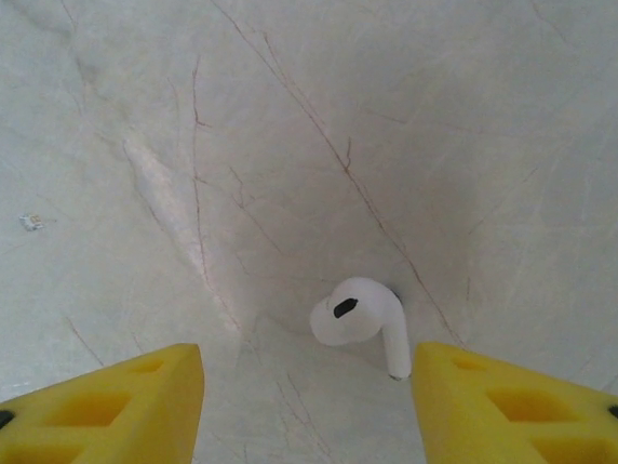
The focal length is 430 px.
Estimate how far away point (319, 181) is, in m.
0.108
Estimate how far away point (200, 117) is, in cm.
10.8
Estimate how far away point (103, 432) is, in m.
0.059
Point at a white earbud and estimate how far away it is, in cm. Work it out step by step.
Pixel: (360, 318)
Endpoints: (322, 299), (408, 340)
Size in the image = sqrt((408 - 322)^2 + (340 - 299)^2) = 95 px
True size: about 2.6 cm
Distance = focal length * true size / size in the image = 430 * 2.6 / 95 = 11.8 cm
